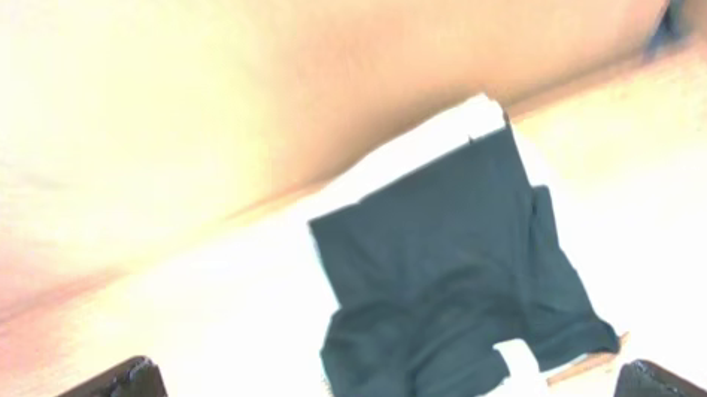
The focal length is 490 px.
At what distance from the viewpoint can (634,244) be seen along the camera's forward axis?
0.48 metres

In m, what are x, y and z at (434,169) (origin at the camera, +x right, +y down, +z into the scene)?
(0.078, -0.027, 0.456)

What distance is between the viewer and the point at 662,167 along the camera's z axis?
0.51 metres

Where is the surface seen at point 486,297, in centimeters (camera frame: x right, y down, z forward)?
(11.3, 8.4, 40.0)

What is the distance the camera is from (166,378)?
1.811 ft

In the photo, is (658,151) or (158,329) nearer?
(658,151)

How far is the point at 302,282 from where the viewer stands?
56.5cm

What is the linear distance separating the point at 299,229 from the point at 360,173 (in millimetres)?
128

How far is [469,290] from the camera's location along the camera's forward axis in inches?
16.00

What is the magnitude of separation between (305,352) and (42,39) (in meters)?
0.36

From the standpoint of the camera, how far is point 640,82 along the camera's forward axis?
0.57 metres

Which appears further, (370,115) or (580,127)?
(580,127)

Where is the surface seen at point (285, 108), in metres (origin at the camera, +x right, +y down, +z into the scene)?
(-0.064, -0.086, 0.469)

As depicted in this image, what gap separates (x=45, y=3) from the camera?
316 mm

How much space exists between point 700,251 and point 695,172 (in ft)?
0.31

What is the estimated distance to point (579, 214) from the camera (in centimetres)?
51.4

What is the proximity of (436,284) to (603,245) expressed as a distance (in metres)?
0.20

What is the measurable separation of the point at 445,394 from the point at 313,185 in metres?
0.31

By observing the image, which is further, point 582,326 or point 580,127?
point 580,127

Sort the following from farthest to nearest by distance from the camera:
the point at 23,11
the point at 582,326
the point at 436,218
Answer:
the point at 436,218 → the point at 582,326 → the point at 23,11

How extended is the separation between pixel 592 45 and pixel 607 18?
0.04 m

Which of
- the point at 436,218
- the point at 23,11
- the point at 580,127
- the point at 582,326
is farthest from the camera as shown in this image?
the point at 580,127

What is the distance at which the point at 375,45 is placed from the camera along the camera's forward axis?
0.44 m
